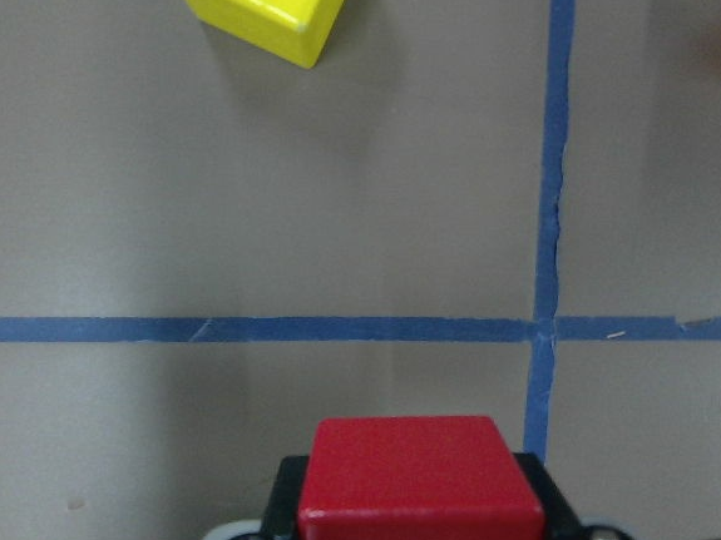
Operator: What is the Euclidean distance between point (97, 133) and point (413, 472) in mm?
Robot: It comes to 173 mm.
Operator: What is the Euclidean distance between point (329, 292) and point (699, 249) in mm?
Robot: It comes to 148 mm.
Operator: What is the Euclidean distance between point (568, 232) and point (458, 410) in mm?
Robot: It comes to 83 mm.
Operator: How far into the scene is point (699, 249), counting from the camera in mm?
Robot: Depth: 229 mm.
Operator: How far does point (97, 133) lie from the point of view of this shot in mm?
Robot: 219 mm or so.
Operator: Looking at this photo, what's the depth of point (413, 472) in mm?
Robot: Estimated at 129 mm.
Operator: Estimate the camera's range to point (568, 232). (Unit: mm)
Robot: Its depth is about 227 mm.
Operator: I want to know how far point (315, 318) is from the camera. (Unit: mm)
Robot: Its depth is about 227 mm.
